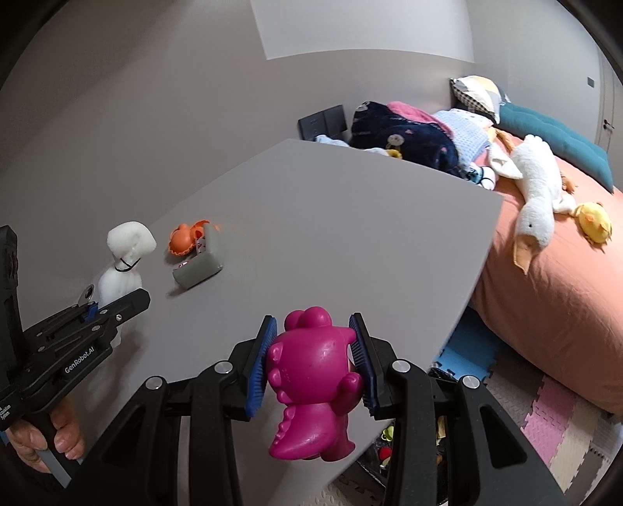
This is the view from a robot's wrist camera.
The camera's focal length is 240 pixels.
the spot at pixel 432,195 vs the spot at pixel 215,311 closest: spot at pixel 215,311
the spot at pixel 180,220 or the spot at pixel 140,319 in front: spot at pixel 140,319
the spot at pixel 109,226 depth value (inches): 13
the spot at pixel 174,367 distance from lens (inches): 8
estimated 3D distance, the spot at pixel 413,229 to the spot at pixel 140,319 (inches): 14
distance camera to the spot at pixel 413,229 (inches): 10
